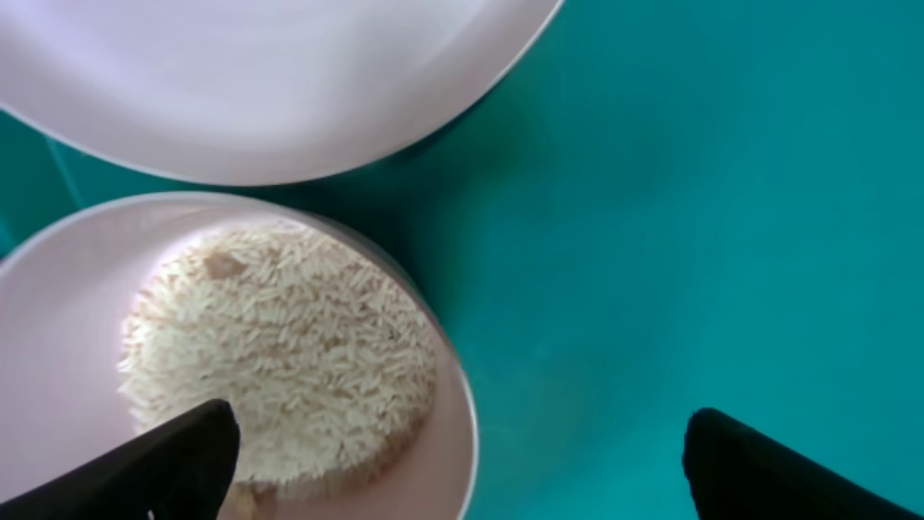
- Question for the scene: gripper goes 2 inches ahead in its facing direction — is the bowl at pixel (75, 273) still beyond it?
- No
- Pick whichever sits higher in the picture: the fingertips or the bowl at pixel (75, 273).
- The bowl at pixel (75, 273)
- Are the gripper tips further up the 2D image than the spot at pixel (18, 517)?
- Yes
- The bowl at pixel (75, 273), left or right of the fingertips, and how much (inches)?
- Left 3.7 inches
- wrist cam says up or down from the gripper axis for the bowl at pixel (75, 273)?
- Up
